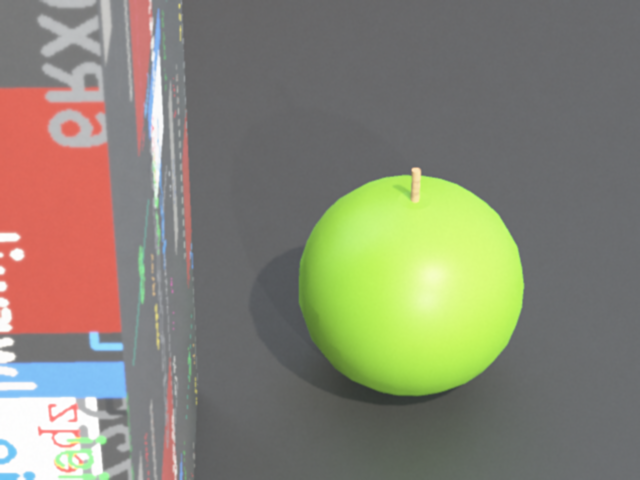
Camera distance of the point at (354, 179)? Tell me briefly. It's about 0.60 m away.
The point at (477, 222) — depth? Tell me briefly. Somewhere near 0.48 m.
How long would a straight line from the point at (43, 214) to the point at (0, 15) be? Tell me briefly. They're about 0.03 m apart.
